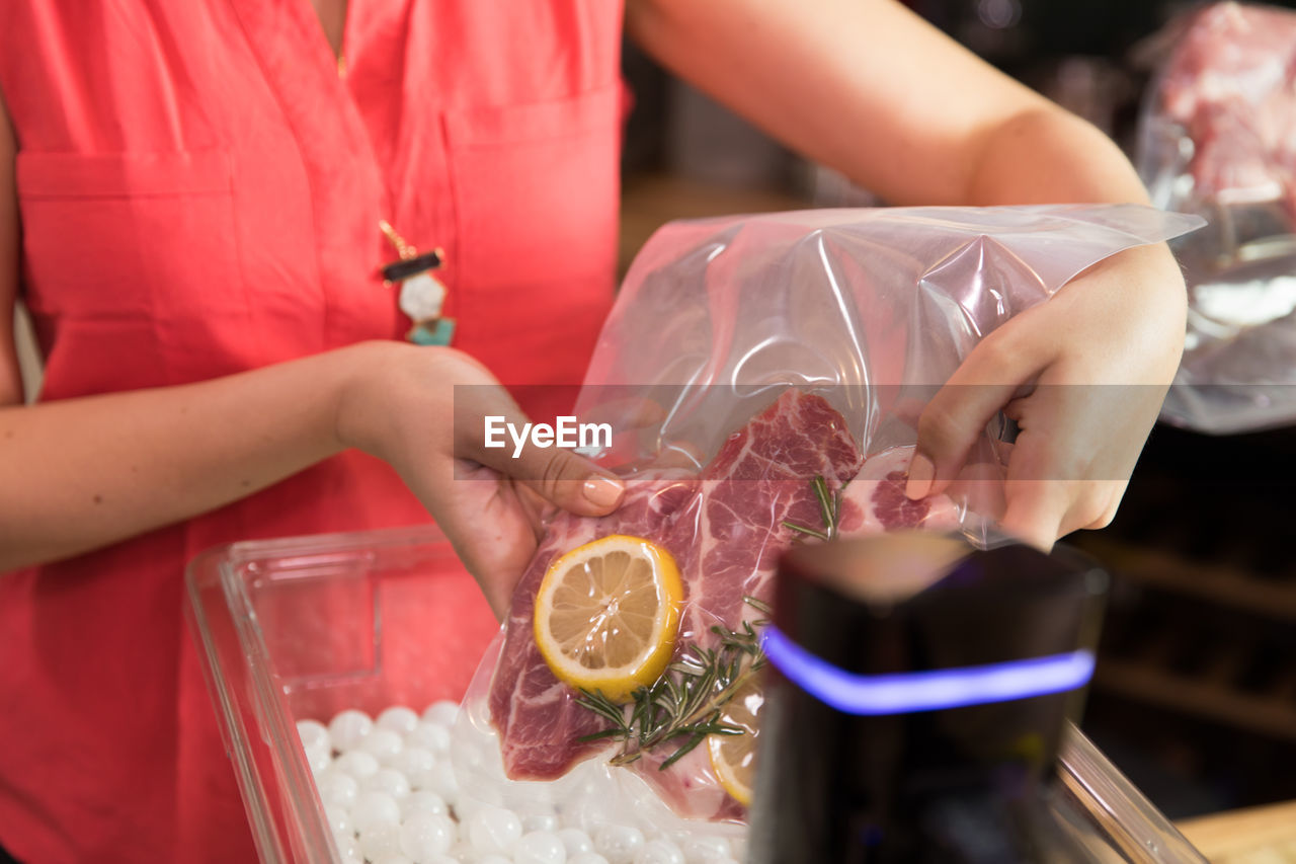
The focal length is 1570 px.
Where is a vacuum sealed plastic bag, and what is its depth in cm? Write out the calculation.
Position in the image: (746, 480)
Edges: (498, 802), (954, 211)
Size in the image = sqrt((954 - 498)**2 + (802 - 211)**2) = 746 px
Real size ~ 27.1 cm
Distance from the camera = focal length * real size / size in the image = 1570 * 27.1 / 746 = 57.0 cm
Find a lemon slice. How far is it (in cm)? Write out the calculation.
Position in the image: (610, 615)
Edges: (582, 688), (639, 537)
Size in the image = sqrt((639 - 582)**2 + (688 - 537)**2) = 161 px
Real size ~ 5.7 cm
Distance from the camera = focal length * real size / size in the image = 1570 * 5.7 / 161 = 55.6 cm
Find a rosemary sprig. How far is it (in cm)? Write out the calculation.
Position in the image: (683, 696)
Edges: (612, 758), (768, 614)
Size in the image = sqrt((768 - 612)**2 + (758 - 614)**2) = 212 px
Real size ~ 7.4 cm
Distance from the camera = focal length * real size / size in the image = 1570 * 7.4 / 212 = 54.8 cm
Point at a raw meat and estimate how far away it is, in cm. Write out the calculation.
Position in the image: (708, 560)
Edges: (502, 752), (847, 433)
Size in the image = sqrt((847 - 502)**2 + (752 - 433)**2) = 470 px
Real size ~ 17.2 cm
Distance from the camera = focal length * real size / size in the image = 1570 * 17.2 / 470 = 57.5 cm
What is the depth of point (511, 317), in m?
0.75
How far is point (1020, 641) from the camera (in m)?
0.37
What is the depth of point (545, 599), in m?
0.57
